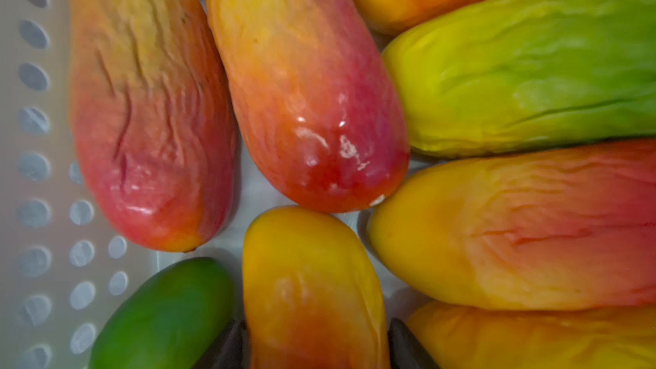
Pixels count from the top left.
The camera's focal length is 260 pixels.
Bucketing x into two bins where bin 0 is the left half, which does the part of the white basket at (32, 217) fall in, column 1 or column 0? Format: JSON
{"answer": "column 0"}
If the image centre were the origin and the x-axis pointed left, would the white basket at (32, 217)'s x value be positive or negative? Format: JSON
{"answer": "positive"}
